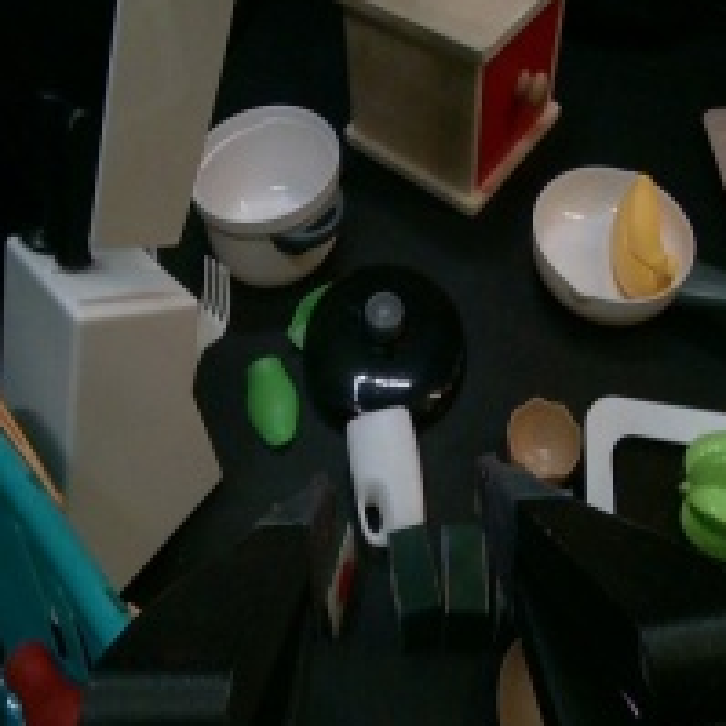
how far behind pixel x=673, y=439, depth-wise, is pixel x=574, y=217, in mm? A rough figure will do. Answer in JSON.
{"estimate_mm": 107}
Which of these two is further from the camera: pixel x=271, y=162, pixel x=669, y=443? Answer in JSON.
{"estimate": "pixel x=271, y=162"}
